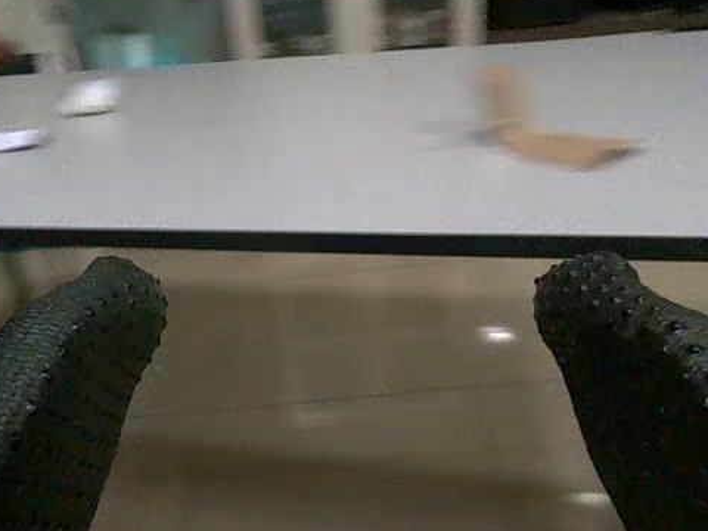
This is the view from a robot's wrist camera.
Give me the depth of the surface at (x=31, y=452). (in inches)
I'd say 2.3 inches.
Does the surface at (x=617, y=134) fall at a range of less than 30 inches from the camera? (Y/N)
Y
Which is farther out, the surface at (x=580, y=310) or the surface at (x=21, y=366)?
The surface at (x=580, y=310) is deeper.
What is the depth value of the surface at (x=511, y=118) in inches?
18.6 inches, roughly.
